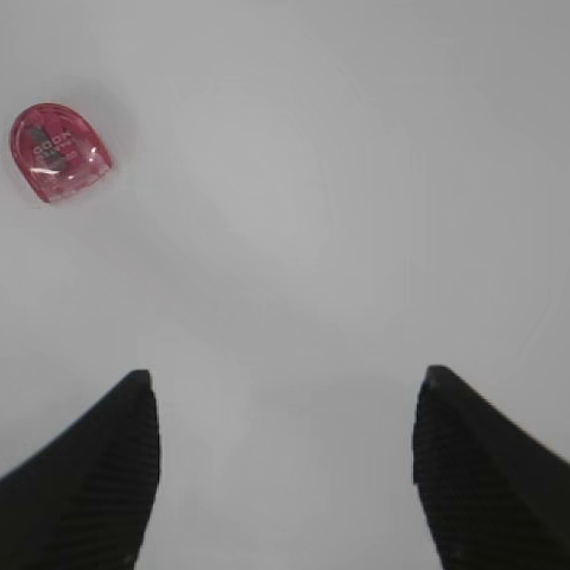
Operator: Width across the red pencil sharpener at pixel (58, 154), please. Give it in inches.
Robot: About 1.4 in across.
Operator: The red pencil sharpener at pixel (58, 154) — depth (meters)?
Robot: The depth is 0.265 m.
